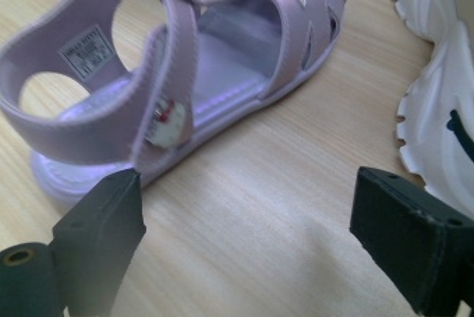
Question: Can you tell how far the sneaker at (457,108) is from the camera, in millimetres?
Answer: 112 mm from the camera.

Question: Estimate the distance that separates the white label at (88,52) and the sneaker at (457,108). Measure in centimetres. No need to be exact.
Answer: Around 15 cm.

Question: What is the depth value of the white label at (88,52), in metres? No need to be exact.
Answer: Approximately 0.13 m.

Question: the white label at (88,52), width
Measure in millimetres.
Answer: About 19 mm.

